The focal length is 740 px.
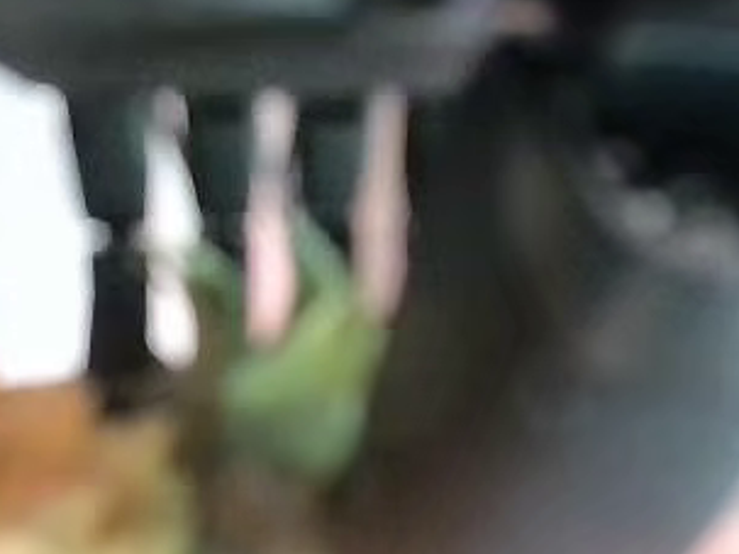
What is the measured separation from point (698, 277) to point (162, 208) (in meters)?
0.103

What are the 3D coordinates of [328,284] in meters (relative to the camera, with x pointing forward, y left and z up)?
(0.110, 0.006, -0.001)

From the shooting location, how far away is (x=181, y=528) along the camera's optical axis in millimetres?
91

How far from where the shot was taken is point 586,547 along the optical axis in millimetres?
64

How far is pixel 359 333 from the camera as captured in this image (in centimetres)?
10.0

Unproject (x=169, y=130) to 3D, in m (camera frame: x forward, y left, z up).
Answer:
(0.122, 0.034, 0.024)

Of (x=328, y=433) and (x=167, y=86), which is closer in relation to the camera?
(x=167, y=86)

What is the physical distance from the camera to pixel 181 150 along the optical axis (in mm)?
123

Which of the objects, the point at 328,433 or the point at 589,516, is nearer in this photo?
the point at 589,516

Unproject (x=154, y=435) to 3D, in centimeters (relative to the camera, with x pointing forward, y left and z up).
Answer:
(9.4, 2.9, -2.1)

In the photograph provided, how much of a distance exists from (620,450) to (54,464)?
0.204 feet

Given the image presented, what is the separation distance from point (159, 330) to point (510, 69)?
7.9cm

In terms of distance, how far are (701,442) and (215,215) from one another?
0.093 metres

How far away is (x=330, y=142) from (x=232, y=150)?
16mm

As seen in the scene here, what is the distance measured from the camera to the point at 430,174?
0.198ft

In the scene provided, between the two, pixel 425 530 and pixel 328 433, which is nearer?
pixel 425 530

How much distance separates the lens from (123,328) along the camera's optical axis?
118 millimetres

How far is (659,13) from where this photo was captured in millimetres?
52

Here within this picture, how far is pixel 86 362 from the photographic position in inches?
4.58

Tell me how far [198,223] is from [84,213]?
20 mm

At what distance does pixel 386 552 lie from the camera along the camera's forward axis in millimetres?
76
